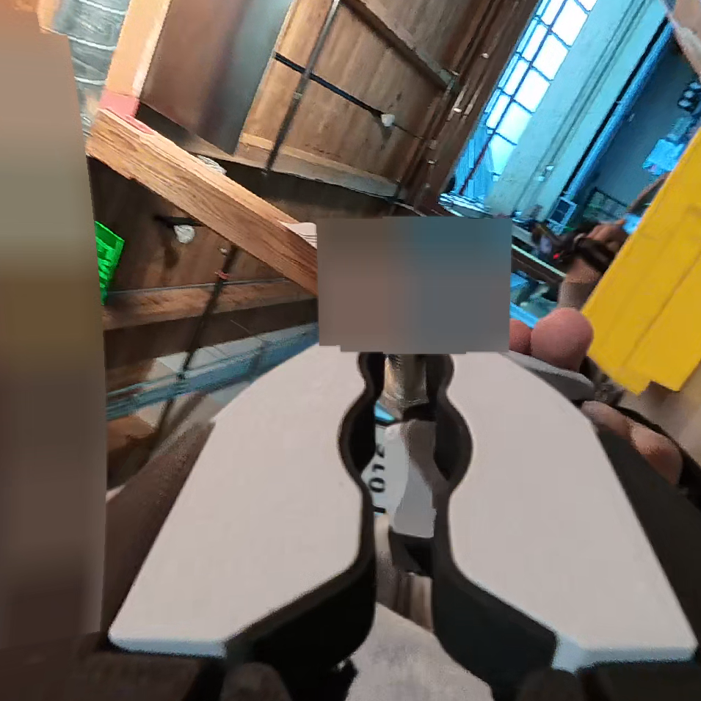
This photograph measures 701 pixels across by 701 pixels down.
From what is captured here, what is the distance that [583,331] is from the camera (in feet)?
0.558

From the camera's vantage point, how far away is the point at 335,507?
0.081 meters

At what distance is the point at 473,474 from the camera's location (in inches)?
3.35

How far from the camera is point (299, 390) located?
0.106 meters

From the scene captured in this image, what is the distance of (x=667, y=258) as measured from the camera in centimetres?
45.7

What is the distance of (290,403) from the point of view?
103 mm

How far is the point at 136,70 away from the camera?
264.0 centimetres

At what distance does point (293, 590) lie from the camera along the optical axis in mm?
70
